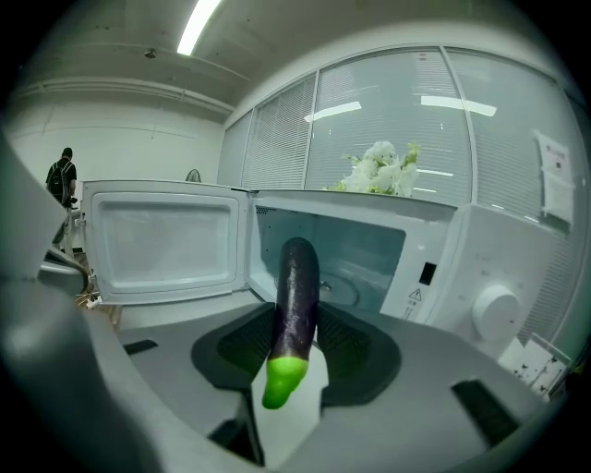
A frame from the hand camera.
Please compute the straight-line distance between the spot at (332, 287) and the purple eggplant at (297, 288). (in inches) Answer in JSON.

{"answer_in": 10.0}

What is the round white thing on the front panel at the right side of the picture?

It is a control knob on the microwave.

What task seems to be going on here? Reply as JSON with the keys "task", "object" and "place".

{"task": "moving an item into or out of a microwave", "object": "eggplant", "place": "open microwave"}

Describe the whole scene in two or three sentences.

A wide-angle view shows a white microwave with its door swung open to the left, and a dark purple eggplant with a bright green end in front of its opening. A white and green leafy item sits on top of the microwave, and the gray and black gripper fills the lower part of the picture. Behind are large windows with blinds, ceiling lights, and a person in dark clothes at the left.

